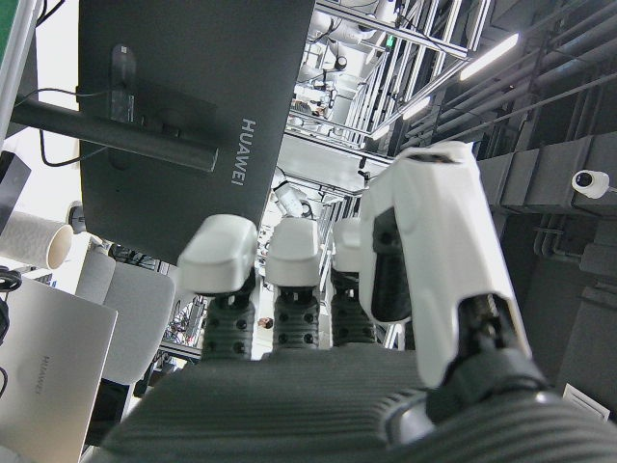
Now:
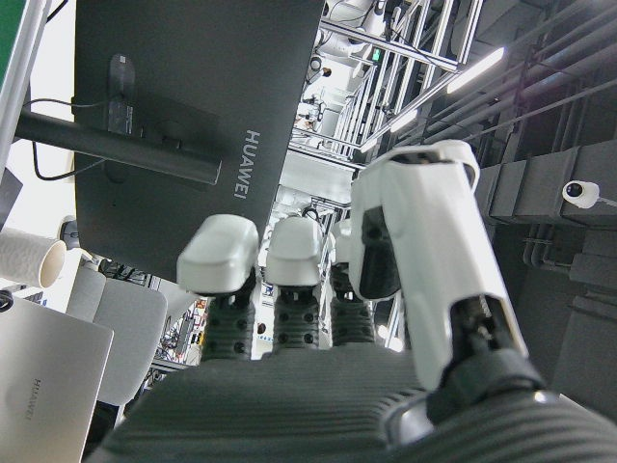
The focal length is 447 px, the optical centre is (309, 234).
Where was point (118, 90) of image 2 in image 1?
[120, 79]
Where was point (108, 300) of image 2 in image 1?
[118, 284]
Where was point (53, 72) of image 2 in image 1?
[59, 62]
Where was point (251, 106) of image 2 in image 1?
[247, 96]
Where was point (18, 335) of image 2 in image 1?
[28, 314]
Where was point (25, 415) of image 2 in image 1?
[35, 390]
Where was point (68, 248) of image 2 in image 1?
[76, 232]
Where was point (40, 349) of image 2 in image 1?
[49, 328]
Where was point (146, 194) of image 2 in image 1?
[147, 180]
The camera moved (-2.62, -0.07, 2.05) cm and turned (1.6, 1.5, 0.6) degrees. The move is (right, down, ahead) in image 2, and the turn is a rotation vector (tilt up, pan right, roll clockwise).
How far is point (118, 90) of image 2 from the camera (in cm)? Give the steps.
Match in image 1: (120, 79)
Lens distortion: small
Corrected for the turn = (120, 79) rotated by (-1.6, -1.5, -0.6) degrees = (106, 93)
Disparity in x = 106 - 118 = -12 px
Pixels from centre = 106 - 309 = -203 px
Depth = (focal length * move right - pixels from centre * move ahead) / disparity = (447 * (-2.62) - (-203) * 2.05) / (-12) = (-1171.14 - (-416.15)) / (-12) = -754.99 / (-12) = 62.9 cm
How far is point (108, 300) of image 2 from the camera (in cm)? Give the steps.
Match in image 1: (118, 284)
Lens distortion: small
Corrected for the turn = (118, 284) rotated by (-1.6, -1.5, -0.6) degrees = (104, 299)
Disparity in x = 104 - 108 = -4 px, too small to triangulate
Estimated depth ~ 172.2 cm
